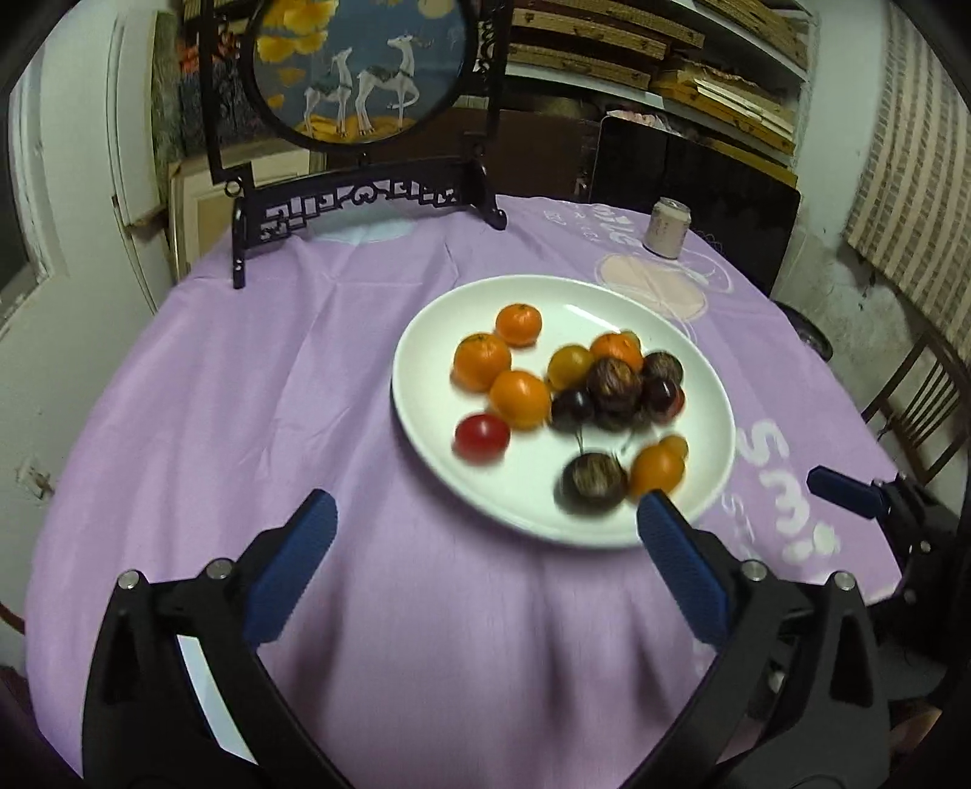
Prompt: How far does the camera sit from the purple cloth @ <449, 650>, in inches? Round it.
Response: 6 inches

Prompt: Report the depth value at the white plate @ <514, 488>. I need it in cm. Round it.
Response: 22 centimetres

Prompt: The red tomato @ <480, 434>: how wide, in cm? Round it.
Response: 3 centimetres

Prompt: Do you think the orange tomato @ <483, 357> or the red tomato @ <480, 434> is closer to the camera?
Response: The red tomato

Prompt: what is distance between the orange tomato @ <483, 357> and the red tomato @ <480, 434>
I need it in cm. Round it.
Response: 6 centimetres

